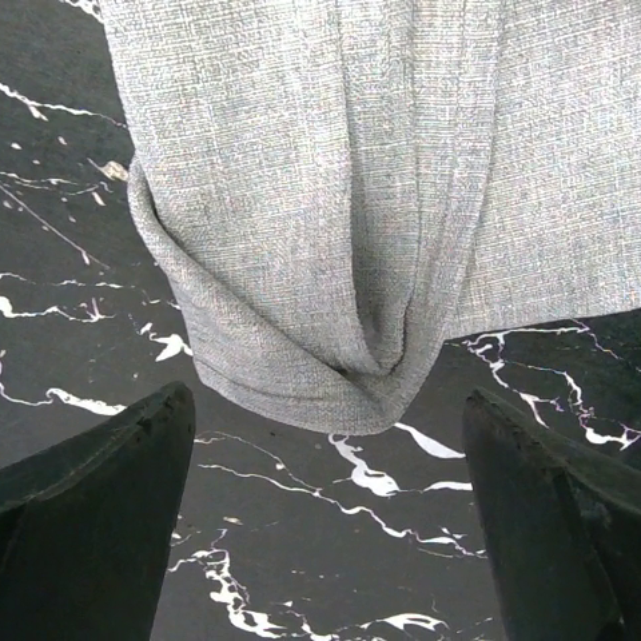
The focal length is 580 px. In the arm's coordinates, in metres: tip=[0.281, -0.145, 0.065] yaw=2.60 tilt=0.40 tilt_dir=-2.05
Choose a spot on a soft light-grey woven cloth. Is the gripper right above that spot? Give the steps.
Soft light-grey woven cloth: at (434, 170)
Going straight down, the gripper lands at: (327, 372)
Gap right in the picture ≈ 0.029 m
Gap up in the picture ≈ 0.048 m
Picture right, in the arm's axes = (cos(yaw), sin(yaw)) = (cos(2.60), sin(2.60)) = (-0.857, 0.516)
Picture up, in the arm's axes = (-sin(yaw), cos(yaw)) = (-0.516, -0.857)
Move = gap right * picture right + gap up * picture up = 0.029 * (-0.857, 0.516) + 0.048 * (-0.516, -0.857) = (-0.050, -0.026) m
Target = tip + move = (0.281, -0.145) + (-0.050, -0.026) = (0.231, -0.171) m
Distance to move = sqrt((-0.050)^2 + (-0.026)^2) = 0.056 m
Lined up (within 0.02 m)? 0.056 >= 0.02, so no
